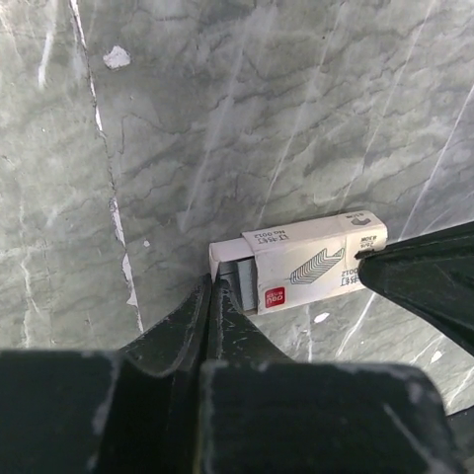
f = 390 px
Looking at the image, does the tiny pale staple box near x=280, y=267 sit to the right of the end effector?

yes

